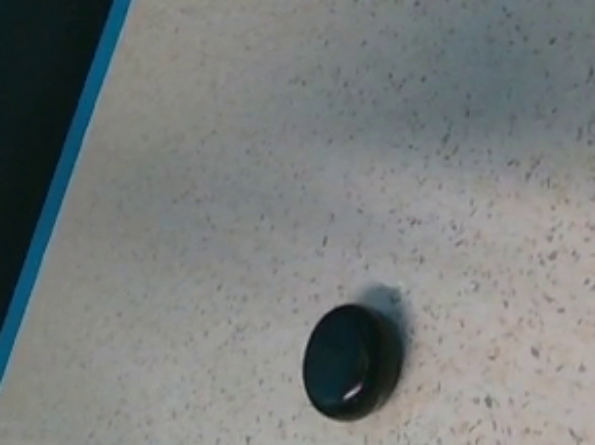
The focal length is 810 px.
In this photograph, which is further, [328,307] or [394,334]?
[328,307]

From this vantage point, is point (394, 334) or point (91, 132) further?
point (91, 132)

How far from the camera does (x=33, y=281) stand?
785 mm

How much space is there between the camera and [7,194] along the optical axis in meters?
0.787

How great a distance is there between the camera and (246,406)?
414 mm

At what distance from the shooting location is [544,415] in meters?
0.266

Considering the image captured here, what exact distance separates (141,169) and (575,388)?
0.417 m

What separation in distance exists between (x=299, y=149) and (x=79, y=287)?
274 millimetres

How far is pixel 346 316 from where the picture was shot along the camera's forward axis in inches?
13.41

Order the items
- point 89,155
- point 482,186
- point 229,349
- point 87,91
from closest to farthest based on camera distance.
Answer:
point 482,186, point 229,349, point 89,155, point 87,91

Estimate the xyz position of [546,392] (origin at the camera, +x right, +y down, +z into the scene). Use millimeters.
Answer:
(85, 59, 268)

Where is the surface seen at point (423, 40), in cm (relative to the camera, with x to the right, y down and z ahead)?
(6.0, -8.7, 38.1)

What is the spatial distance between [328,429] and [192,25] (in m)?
0.358

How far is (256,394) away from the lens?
1.347ft

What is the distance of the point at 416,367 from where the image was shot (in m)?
0.324

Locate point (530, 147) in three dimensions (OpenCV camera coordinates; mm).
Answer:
(91, -29, 305)

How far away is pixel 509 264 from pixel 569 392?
57 mm

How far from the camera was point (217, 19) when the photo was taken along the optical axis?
1.907ft

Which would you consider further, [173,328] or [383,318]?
[173,328]

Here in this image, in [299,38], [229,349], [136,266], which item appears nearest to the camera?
[229,349]

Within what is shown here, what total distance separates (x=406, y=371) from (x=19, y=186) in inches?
21.98

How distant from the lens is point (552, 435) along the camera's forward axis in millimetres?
262

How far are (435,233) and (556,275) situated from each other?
6.9 cm
